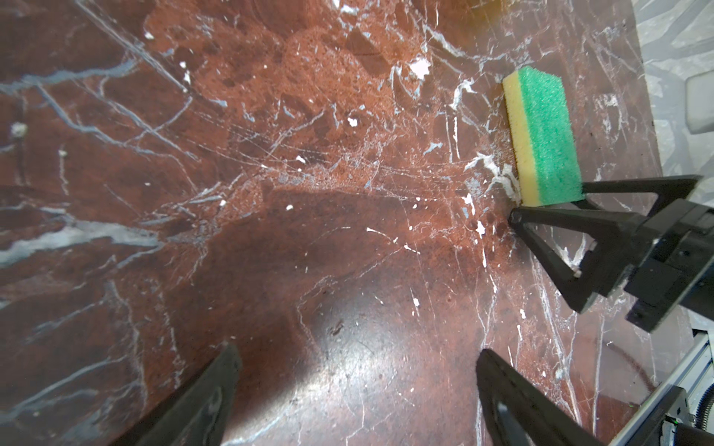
Between pixel (x=103, y=194) and pixel (x=486, y=120), the one lying at greater depth is pixel (x=486, y=120).
The depth of pixel (x=179, y=125) minus the depth of pixel (x=511, y=409) comes out to 1.5 inches.
From the viewpoint, pixel (x=405, y=30) is farther than pixel (x=390, y=312) by approximately 1.2 inches.
The photo places pixel (x=283, y=326) at a depth of 4.9 inches.
